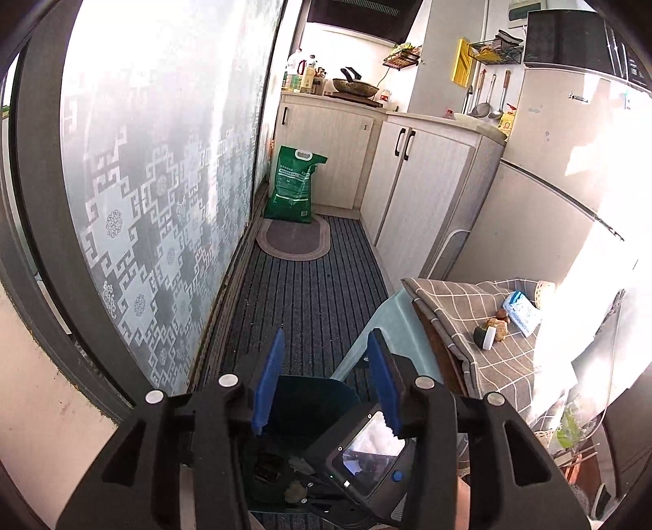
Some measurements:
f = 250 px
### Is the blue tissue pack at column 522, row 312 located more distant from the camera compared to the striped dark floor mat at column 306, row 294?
no

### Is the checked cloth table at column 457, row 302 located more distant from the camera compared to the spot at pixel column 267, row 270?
no

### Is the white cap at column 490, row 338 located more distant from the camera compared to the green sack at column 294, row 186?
no

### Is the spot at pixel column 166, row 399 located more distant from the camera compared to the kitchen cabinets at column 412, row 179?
no

